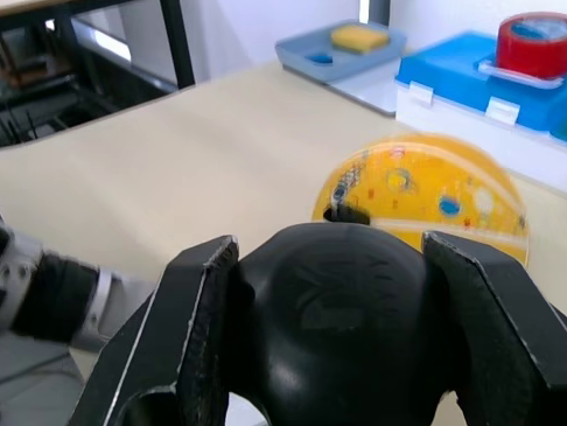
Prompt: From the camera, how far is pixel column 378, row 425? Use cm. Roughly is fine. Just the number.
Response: 7

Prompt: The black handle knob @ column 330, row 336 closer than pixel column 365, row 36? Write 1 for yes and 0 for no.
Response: 1

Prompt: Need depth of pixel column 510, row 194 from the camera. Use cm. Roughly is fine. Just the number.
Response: 32

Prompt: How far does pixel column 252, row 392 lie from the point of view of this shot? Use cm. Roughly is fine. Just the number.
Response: 8

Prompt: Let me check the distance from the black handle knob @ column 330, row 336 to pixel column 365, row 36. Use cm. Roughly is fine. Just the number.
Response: 88

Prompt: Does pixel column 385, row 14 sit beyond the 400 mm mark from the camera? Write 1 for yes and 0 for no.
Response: 1

